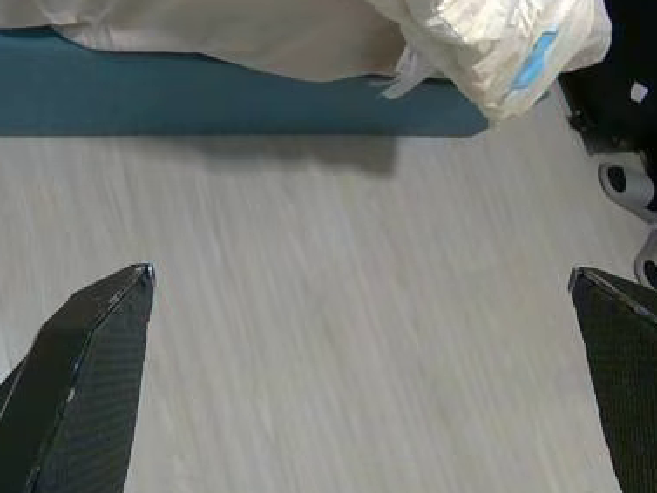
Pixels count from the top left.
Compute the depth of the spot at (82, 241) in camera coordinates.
83.7 centimetres
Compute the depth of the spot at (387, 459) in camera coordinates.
108.4 centimetres
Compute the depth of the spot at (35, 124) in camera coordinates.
79.0 centimetres
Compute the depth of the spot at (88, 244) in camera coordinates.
83.9 centimetres
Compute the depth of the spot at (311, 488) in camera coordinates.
96.8 centimetres
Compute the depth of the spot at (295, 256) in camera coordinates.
107.7 centimetres
